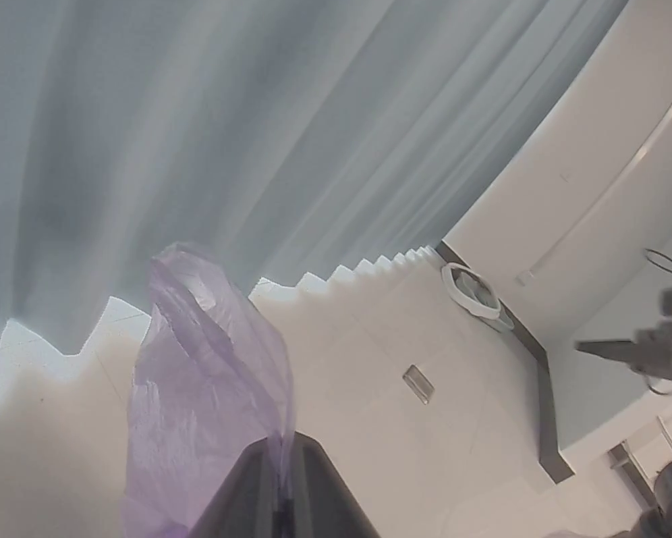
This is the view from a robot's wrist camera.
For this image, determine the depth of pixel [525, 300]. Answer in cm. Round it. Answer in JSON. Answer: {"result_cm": 213}
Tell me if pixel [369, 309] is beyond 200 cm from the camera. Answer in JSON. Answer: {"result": false}
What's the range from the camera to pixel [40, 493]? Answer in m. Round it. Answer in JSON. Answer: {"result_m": 0.31}
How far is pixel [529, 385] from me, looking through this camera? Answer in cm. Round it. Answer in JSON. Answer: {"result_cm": 171}
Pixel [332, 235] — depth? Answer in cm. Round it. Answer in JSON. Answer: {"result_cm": 92}
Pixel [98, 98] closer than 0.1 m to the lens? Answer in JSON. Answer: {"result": false}
